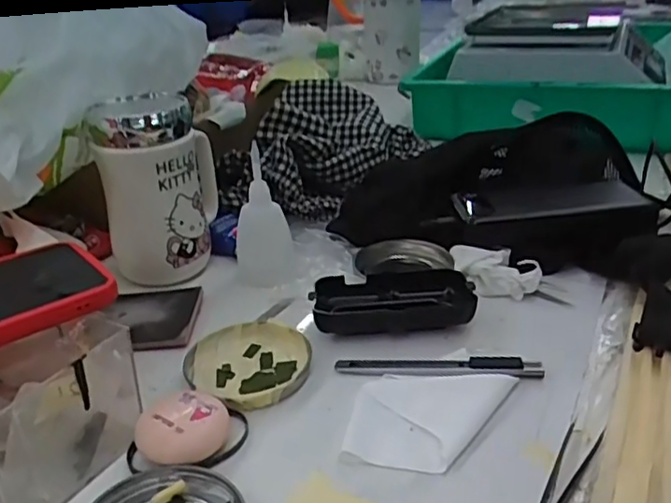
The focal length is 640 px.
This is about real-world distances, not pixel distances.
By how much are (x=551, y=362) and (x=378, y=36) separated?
2.888ft

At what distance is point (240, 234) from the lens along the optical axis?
498 millimetres

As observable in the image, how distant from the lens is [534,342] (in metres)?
0.420

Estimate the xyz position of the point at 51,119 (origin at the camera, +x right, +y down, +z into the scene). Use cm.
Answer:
(-19.5, -9.1, 43.9)

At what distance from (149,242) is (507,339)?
0.905ft

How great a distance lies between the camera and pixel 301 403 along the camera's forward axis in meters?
0.384

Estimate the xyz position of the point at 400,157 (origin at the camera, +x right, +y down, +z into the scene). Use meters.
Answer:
(0.070, -0.101, 0.685)

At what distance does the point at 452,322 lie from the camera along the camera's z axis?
438 mm

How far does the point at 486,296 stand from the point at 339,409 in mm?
165

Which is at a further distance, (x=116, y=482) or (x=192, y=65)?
(x=192, y=65)

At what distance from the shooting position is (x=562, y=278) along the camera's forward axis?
49.9 centimetres

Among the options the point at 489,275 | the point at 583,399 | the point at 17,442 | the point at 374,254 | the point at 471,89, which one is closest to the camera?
the point at 17,442

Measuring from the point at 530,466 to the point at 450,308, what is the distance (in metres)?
0.139

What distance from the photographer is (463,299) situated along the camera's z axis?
0.440m

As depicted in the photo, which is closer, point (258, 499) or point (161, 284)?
point (258, 499)

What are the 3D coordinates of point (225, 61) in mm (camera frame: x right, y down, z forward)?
(-137, -237, 796)

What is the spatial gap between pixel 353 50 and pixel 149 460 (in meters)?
1.082

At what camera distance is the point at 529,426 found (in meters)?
0.352

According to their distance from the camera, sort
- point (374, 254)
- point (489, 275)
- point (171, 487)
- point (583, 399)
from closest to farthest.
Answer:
point (171, 487)
point (583, 399)
point (489, 275)
point (374, 254)

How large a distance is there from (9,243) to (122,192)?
0.290 feet

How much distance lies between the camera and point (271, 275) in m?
0.507

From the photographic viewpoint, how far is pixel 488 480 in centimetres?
32.1

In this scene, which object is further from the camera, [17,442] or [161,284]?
[161,284]
